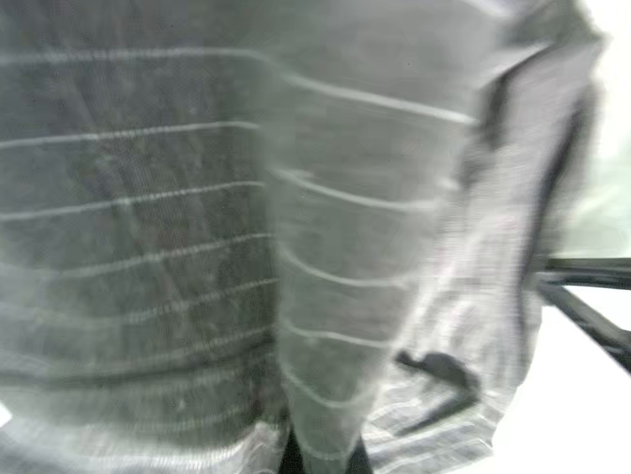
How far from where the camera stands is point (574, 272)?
0.176 meters

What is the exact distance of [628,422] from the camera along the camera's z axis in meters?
0.312

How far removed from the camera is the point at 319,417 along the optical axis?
0.287ft

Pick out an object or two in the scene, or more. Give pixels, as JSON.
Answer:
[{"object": "striped cloth", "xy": [164, 198]}]

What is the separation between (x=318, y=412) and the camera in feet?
0.297

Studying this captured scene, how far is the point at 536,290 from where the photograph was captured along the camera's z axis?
19.1cm

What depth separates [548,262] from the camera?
0.192m

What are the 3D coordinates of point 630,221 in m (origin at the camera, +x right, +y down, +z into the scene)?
(0.223, -0.011, 0.224)

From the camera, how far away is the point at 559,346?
9.71 inches

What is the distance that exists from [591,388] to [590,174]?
18.9cm

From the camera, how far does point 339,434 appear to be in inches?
3.10

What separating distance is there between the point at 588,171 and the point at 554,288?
71mm

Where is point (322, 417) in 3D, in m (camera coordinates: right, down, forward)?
(0.002, 0.046, 0.089)

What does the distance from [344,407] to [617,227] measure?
9.59 inches
